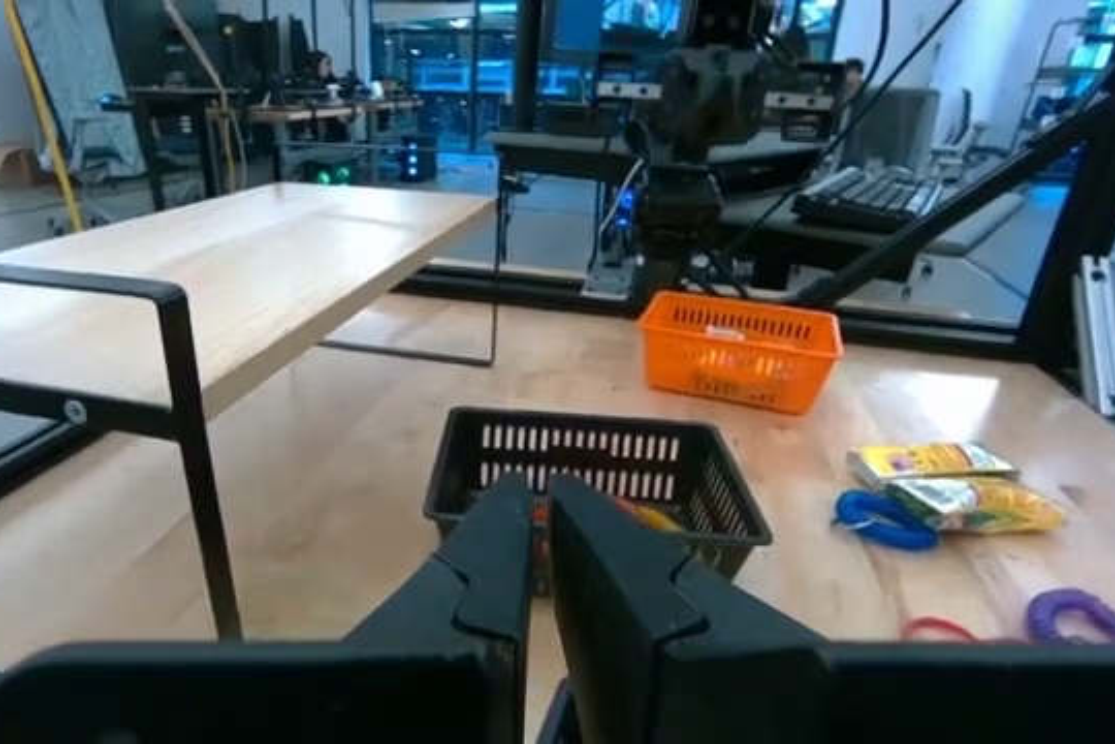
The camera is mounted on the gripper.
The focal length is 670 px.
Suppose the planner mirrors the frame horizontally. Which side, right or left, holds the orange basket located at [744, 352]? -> left
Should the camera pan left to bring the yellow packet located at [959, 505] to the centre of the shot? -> no
